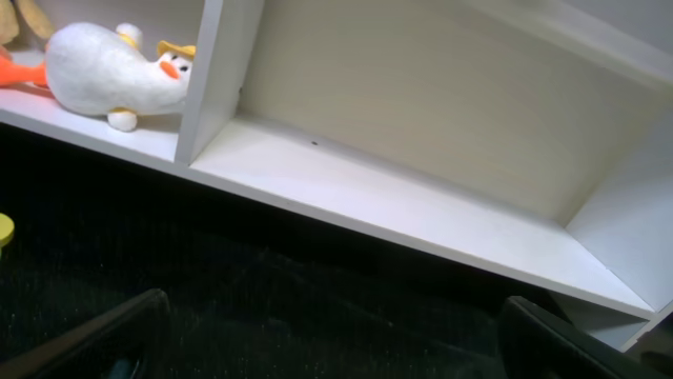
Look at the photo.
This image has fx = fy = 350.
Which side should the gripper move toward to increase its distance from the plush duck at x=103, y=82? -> Right.
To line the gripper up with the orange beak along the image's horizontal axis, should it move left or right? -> Left.
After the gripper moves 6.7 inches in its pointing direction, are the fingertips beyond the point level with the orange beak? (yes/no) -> No.
